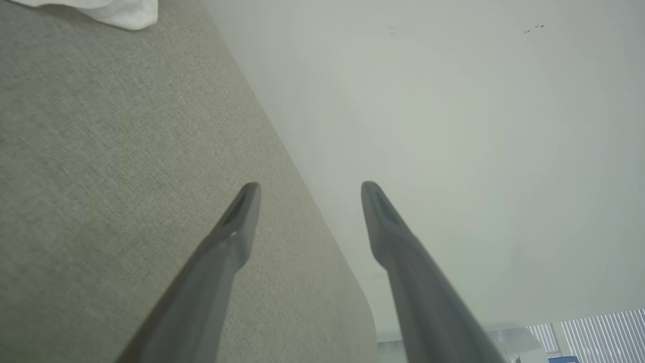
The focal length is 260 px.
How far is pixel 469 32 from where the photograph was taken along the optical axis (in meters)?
0.482

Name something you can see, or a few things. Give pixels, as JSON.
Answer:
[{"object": "white sleeve", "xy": [118, 5]}]

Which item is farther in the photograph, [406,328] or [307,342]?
[307,342]

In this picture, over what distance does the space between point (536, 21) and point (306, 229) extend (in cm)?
58.9

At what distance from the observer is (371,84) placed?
1.805 ft

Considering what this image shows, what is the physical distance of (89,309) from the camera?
133 mm

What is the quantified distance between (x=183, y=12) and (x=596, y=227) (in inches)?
44.87

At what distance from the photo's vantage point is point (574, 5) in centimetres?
43.9

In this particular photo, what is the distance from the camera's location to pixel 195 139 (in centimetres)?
23.5

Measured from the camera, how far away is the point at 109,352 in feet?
0.450

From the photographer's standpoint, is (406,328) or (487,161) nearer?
(406,328)

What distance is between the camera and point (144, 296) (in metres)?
0.161

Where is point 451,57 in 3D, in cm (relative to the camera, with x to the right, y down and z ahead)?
(26.5, -25.6, 51.0)

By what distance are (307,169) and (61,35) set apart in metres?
0.559

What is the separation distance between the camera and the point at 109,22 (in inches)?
7.01

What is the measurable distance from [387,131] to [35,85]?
1.909ft

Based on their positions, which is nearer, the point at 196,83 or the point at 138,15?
the point at 138,15

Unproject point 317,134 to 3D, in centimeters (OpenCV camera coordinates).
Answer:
(-1.3, -11.7, 62.6)
